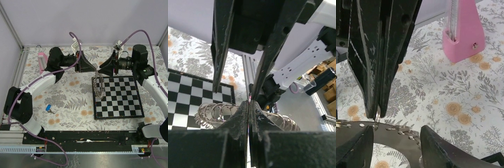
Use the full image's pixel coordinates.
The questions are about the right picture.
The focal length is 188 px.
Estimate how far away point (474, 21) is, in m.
0.477
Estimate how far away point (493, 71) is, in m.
0.505
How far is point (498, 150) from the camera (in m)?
0.400
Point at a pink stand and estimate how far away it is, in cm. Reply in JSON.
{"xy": [463, 39], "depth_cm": 50.7}
